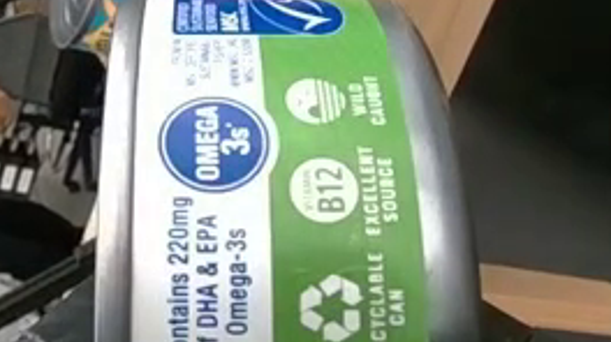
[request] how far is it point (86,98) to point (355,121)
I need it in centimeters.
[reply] 52.6 cm.
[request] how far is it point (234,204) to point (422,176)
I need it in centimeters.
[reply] 1.8 cm.
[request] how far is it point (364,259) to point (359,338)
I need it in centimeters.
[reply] 0.7 cm.
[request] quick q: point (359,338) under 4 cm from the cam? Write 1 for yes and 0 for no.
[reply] 0
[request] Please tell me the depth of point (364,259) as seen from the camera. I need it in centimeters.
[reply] 7.0 cm.
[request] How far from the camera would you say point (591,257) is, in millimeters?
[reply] 317 mm.
